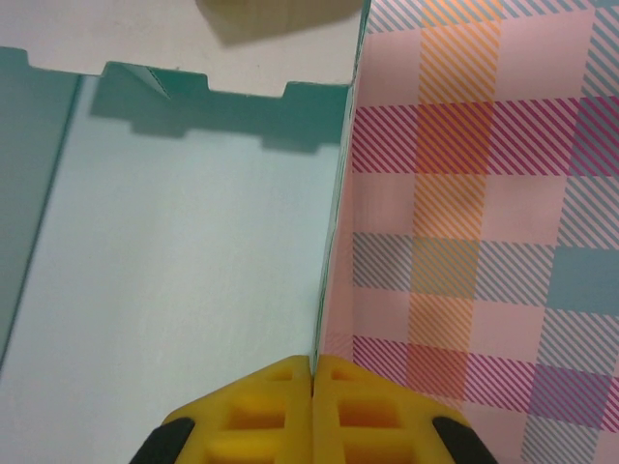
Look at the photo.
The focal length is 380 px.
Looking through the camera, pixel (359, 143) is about 520 mm away.
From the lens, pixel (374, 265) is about 568 mm away.
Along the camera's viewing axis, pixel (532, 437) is 569 mm out.
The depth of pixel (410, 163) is 506 mm.
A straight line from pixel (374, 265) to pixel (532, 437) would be 355 mm long.
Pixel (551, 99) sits 431 mm from the camera.
